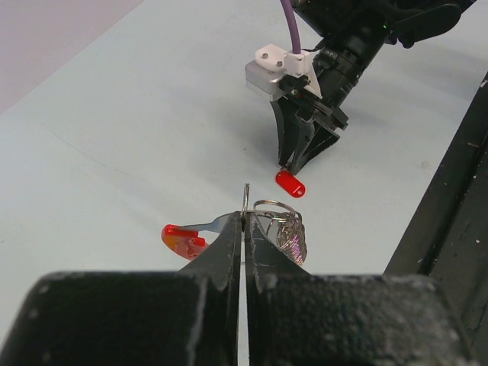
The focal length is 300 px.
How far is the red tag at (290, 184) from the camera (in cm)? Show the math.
Physical size ≈ 4.9 cm
Opposite edges: (277, 172), (303, 195)
Size in pixels = sqrt((303 - 277)^2 + (195 - 172)^2) = 35 px
Distance = focal length * physical size / size in pixels = 300 * 4.9 / 35 = 42.0 cm
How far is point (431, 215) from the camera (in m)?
0.382
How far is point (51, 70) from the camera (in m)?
0.588
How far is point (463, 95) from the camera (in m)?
0.461
